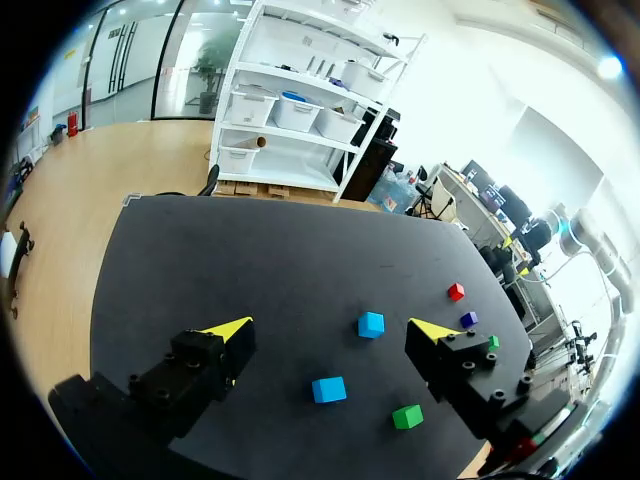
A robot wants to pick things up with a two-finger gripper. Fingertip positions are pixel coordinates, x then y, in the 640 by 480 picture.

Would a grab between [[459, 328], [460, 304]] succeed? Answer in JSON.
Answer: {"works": false, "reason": "slips"}

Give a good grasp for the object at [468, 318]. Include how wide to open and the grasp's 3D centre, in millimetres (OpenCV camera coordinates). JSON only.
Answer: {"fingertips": [[466, 334], [467, 311]], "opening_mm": 79, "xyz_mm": [342, 192, 415]}

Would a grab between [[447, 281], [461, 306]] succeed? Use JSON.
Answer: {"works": true}

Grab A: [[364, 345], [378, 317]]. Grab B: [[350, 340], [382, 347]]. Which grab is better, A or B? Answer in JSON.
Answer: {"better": "A", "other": "misses"}

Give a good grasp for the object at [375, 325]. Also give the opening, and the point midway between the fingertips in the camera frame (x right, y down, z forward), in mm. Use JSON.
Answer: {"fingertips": [[361, 307], [369, 349]], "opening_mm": 74, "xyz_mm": [56, 131, 311]}

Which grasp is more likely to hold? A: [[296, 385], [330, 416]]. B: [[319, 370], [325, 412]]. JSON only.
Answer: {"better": "B", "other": "slips"}

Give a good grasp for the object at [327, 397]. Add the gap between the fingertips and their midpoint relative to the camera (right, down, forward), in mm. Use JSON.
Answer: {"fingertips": [[309, 374], [341, 404]], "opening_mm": 61, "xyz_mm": [-5, 186, 222]}

